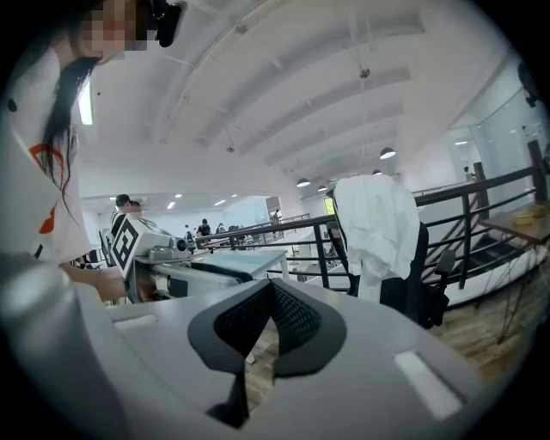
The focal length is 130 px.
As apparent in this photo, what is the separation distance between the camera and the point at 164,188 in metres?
2.434

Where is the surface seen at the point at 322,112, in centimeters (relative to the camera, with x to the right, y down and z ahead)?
(135.9, -289.1, 289.4)

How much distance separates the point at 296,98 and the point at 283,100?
13.38 inches

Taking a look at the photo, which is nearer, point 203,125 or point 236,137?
point 203,125

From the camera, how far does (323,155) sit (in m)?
5.135

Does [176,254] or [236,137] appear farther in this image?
[236,137]

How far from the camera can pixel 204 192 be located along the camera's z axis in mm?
3306

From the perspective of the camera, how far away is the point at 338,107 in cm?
270.4

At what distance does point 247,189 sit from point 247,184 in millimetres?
204

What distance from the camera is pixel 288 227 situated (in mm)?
1384

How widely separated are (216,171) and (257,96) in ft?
7.668

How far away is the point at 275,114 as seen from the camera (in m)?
2.956

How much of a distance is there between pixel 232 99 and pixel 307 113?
6.298 ft

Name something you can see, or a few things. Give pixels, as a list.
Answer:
- garment (378,228)

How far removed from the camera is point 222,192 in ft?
12.144

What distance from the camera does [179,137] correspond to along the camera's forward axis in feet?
8.795

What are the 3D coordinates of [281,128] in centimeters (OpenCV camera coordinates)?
(22.4, -254.5, 333.0)

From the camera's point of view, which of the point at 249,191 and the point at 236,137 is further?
the point at 249,191
